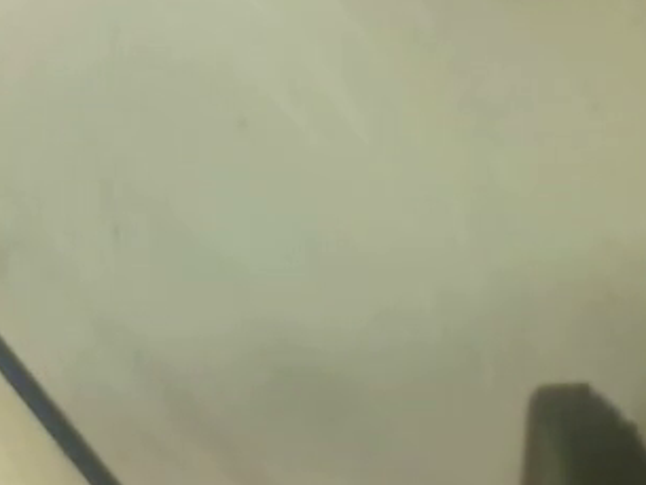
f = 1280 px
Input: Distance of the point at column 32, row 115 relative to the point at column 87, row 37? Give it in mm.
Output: 21 mm
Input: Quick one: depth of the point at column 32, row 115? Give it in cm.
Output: 18.6 cm
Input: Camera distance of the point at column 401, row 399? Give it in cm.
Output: 14.8 cm
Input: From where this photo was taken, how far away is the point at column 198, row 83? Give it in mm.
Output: 158 mm
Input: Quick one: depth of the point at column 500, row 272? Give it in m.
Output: 0.133 m
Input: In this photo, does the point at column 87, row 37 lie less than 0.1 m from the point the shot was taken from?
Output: nope
